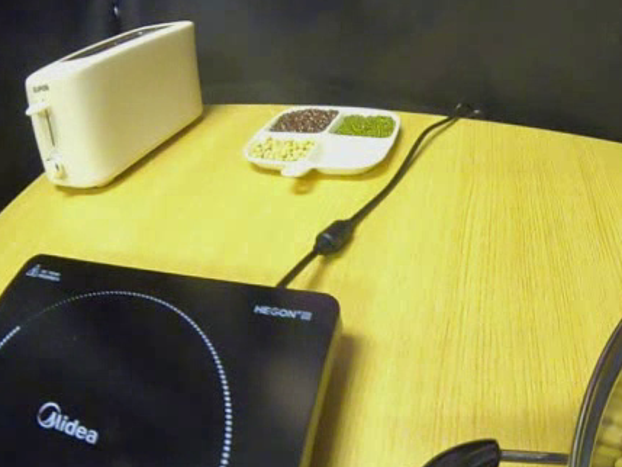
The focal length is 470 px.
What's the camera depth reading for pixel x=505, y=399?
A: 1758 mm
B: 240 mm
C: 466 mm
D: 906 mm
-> B
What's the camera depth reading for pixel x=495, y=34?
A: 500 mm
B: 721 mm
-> A
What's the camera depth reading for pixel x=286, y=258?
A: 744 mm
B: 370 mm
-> B
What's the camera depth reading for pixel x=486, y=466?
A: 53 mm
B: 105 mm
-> B
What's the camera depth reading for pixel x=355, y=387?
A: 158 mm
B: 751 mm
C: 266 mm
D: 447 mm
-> C
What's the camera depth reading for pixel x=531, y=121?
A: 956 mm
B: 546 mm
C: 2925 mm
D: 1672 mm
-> B
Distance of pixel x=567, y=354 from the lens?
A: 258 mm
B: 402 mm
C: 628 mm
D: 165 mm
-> A
